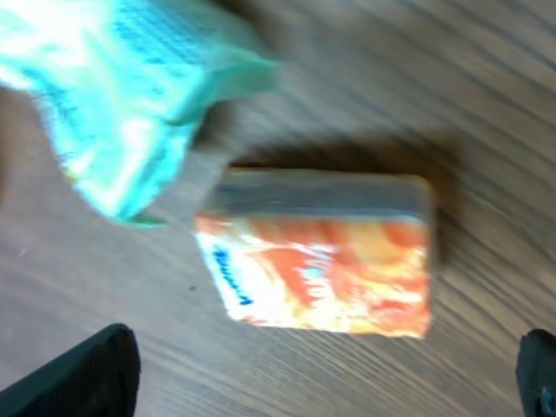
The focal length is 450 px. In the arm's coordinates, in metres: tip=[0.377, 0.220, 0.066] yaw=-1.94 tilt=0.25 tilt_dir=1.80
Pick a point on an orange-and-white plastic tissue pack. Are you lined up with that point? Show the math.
Orange-and-white plastic tissue pack: pixel (317, 236)
Going straight down, the gripper lands at: (370, 223)
Gap right in the picture ≈ -0.015 m
Gap up in the picture ≈ -0.005 m
Picture right, in the arm's axes = (cos(yaw), sin(yaw)) = (cos(-1.94), sin(-1.94)) = (-0.361, -0.933)
Picture up, in the arm's axes = (-sin(yaw), cos(yaw)) = (0.933, -0.361)
Move = gap right × picture right + gap up × picture up = -0.015 × (-0.361, -0.933) + (-0.005) × (0.933, -0.361) = (0.001, 0.016) m
New position = tip + move = (0.377, 0.220) + (0.001, 0.016) = (0.378, 0.236) m
Length of the move = √(0.001² + 0.016²) = 0.016 m
Lined up (within 0.02 m)? 0.016 < 0.02, so yes
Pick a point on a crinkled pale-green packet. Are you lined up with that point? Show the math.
Crinkled pale-green packet: pixel (46, 14)
Going straight down, the gripper lands at: (370, 223)
Gap right in the picture ≈ -0.088 m
Gap up in the picture ≈ 0.055 m
Picture right, in the arm's axes = (cos(yaw), sin(yaw)) = (cos(-1.94), sin(-1.94)) = (-0.361, -0.933)
Picture up, in the arm's axes = (-sin(yaw), cos(yaw)) = (0.933, -0.361)
Move = gap right × picture right + gap up × picture up = -0.088 × (-0.361, -0.933) + 0.055 × (0.933, -0.361) = (0.083, 0.062) m
New position = tip + move = (0.377, 0.220) + (0.083, 0.062) = (0.460, 0.282) m
Length of the move = √(0.083² + 0.062²) = 0.104 m
Lined up (within 0.02 m)? 0.104 ≥ 0.02, so no
